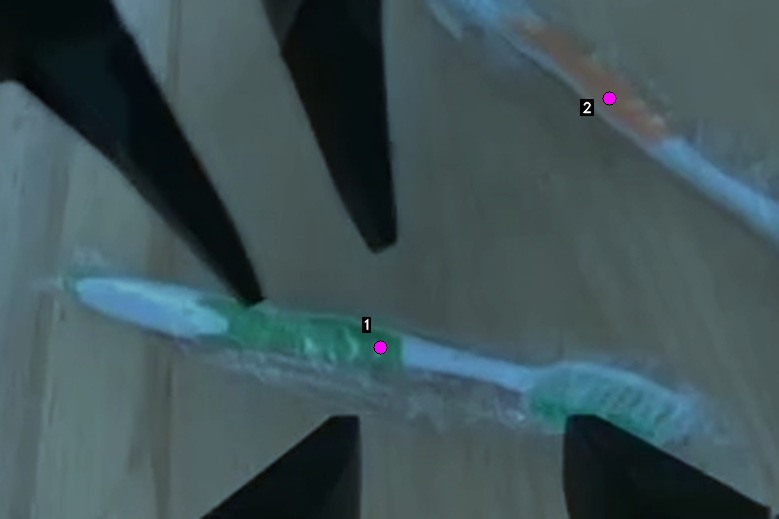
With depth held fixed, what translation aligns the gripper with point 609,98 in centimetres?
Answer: Shift it 4.4 cm to the right and 3.7 cm up.
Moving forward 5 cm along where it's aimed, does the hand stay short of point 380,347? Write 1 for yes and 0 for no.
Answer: 1
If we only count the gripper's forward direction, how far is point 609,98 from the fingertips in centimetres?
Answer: Approx. 10.3 cm.
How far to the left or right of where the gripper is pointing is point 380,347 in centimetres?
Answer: Probably 1.2 cm to the left.
